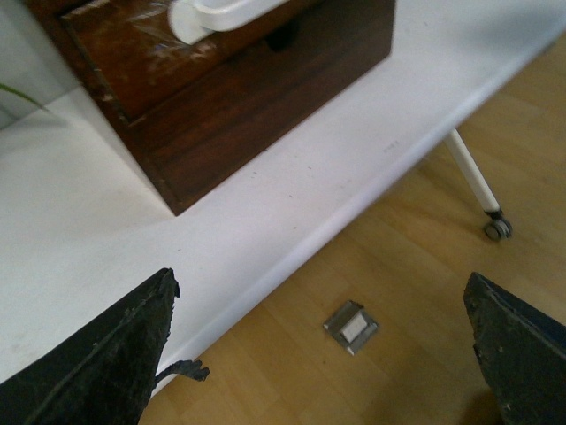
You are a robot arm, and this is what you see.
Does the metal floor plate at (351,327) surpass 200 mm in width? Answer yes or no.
no

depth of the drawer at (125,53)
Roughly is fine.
244 mm

